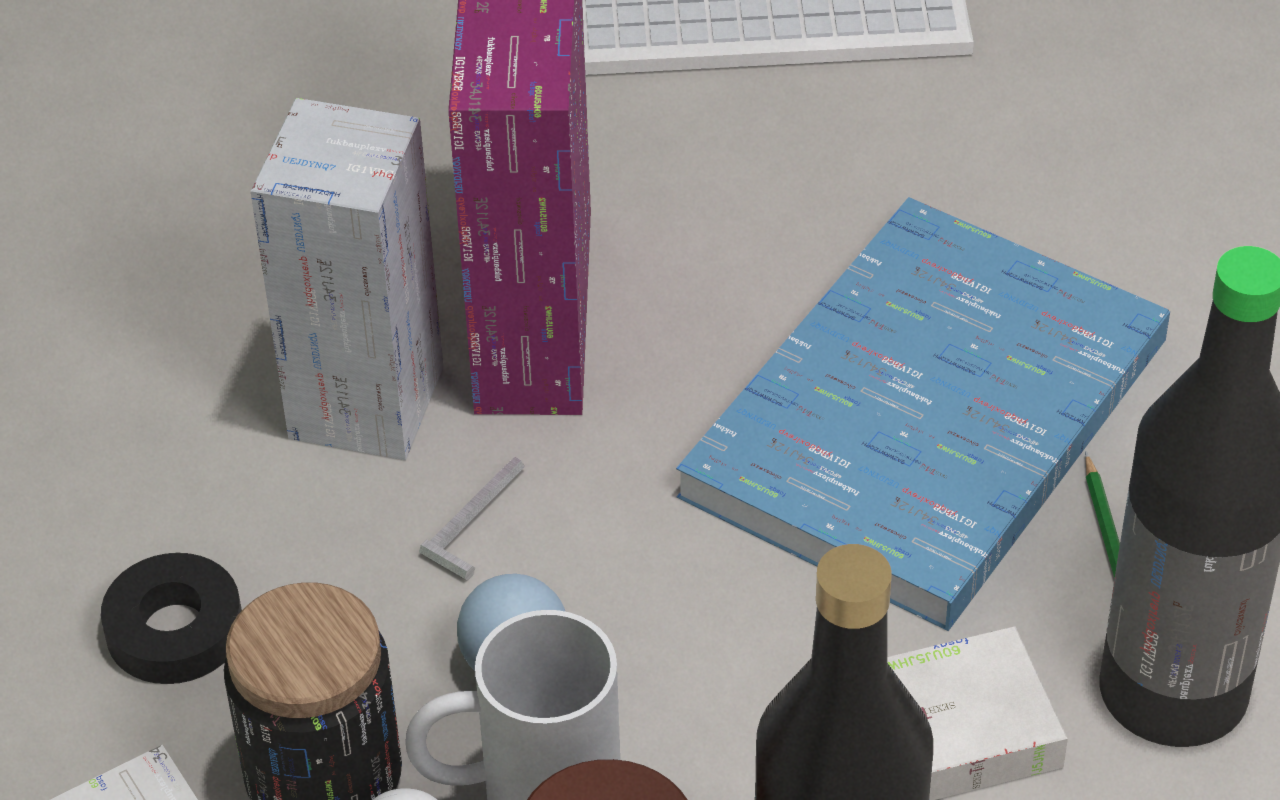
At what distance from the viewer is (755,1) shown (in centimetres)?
189.8

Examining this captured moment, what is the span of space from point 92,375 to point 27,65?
27.0 centimetres

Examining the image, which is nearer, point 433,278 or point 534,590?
point 534,590

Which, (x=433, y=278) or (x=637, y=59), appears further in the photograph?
(x=637, y=59)

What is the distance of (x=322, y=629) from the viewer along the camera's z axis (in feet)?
4.779

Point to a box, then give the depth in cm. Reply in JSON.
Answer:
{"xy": [350, 276], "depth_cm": 157.3}

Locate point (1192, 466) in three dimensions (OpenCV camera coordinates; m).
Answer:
(0.251, 0.030, 1.396)

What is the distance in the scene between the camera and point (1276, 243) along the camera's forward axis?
1.773 m

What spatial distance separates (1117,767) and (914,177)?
432mm

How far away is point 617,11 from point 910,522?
1.470 feet

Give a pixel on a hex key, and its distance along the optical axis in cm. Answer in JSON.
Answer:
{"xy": [464, 518], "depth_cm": 163.5}

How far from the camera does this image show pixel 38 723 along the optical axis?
155.9 cm

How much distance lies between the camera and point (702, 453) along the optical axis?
5.383ft

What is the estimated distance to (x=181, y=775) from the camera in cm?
150.9

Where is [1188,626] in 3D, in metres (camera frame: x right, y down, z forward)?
(0.262, 0.108, 1.466)

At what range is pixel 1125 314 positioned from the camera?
1704mm

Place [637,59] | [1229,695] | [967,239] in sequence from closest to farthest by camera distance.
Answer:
[1229,695] < [967,239] < [637,59]

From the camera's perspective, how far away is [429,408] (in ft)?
5.573

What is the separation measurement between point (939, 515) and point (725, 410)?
0.439 ft
